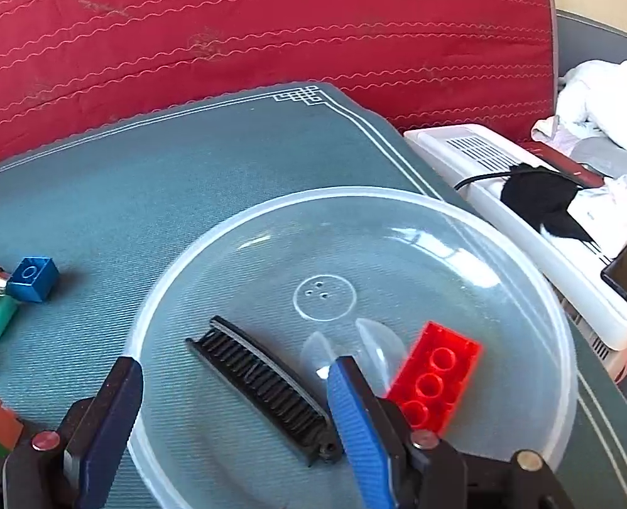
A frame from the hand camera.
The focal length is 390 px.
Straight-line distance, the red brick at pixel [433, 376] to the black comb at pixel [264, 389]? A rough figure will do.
8 centimetres
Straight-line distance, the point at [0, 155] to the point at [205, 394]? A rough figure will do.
67 centimetres
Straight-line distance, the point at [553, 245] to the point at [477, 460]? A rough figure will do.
45 centimetres
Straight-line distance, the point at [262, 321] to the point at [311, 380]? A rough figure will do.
5 centimetres
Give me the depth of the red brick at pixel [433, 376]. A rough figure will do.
16 centimetres
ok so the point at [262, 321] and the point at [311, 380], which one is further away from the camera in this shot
the point at [262, 321]
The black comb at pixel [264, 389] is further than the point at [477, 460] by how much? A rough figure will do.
9 centimetres
